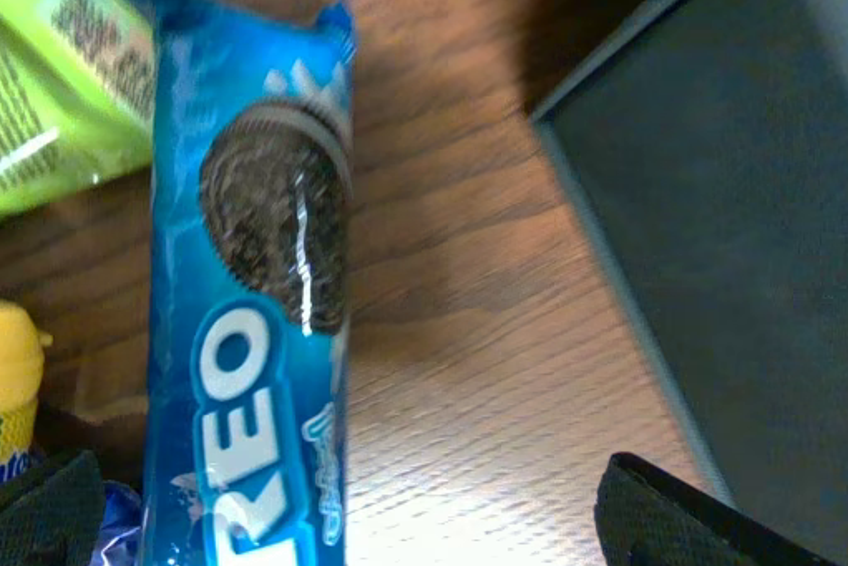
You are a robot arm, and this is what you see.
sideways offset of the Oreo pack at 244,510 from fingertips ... left: 0.02 m
